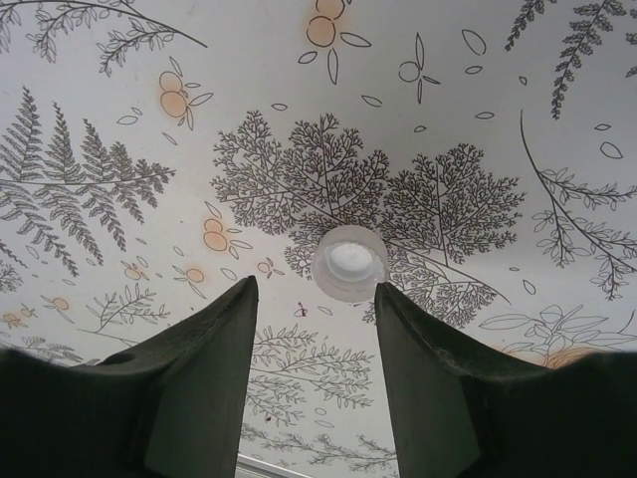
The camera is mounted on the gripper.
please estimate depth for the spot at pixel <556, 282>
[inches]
6.2in
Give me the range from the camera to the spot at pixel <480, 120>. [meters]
0.132m
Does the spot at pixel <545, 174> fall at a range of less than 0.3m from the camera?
Yes
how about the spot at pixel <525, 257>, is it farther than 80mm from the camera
Yes
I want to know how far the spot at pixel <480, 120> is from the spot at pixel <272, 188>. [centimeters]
8.0cm
